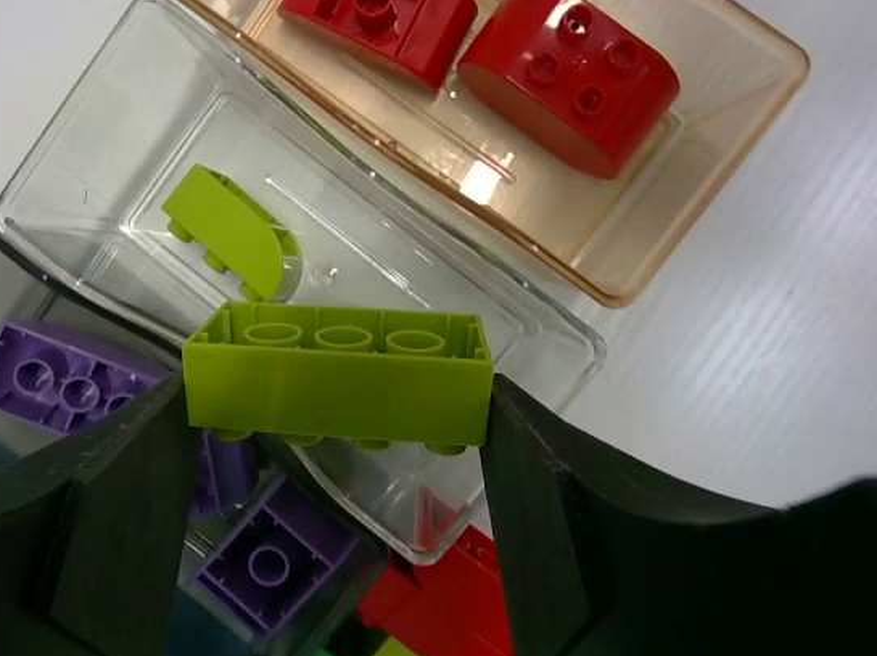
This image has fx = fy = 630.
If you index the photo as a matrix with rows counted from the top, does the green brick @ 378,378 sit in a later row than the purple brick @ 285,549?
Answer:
no
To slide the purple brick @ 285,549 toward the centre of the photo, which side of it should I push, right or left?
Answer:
left
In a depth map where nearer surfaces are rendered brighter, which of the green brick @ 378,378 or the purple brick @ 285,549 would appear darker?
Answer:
the purple brick
